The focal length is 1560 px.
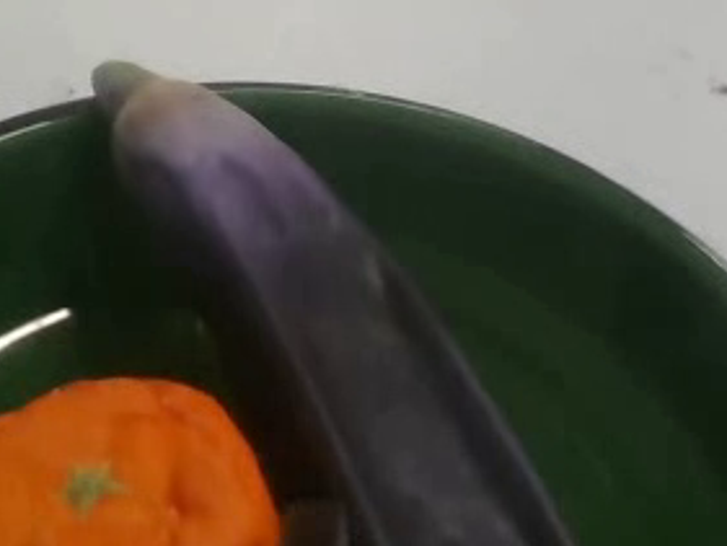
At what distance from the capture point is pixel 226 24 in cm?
40.5

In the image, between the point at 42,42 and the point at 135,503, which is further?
the point at 42,42

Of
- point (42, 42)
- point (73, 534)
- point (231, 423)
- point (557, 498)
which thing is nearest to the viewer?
point (73, 534)

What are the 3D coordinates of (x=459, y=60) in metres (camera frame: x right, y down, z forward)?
(0.025, -0.056, 0.409)

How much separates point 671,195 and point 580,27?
0.064 meters

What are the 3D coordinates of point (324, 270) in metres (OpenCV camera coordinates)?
(-0.007, 0.000, 0.282)

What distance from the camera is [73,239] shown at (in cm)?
32.9

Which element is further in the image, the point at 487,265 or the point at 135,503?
the point at 487,265

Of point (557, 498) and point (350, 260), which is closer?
point (350, 260)

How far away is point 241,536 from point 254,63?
177mm

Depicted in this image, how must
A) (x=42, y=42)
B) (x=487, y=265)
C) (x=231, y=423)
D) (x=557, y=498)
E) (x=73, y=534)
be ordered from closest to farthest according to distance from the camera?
(x=73, y=534) < (x=231, y=423) < (x=557, y=498) < (x=487, y=265) < (x=42, y=42)

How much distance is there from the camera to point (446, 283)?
34.1 centimetres

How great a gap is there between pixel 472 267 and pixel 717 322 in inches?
2.15

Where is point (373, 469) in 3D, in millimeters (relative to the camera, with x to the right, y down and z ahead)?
(2, 33, 259)

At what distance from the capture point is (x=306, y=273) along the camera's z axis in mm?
281

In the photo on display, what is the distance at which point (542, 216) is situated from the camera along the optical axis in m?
0.338

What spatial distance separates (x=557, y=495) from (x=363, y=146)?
0.087 metres

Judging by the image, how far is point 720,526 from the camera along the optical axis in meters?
0.308

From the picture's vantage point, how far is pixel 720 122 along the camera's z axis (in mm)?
405

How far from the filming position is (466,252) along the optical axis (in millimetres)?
342

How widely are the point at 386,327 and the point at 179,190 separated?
0.050 meters

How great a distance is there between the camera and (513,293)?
0.339m

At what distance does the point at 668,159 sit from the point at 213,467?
7.19 inches
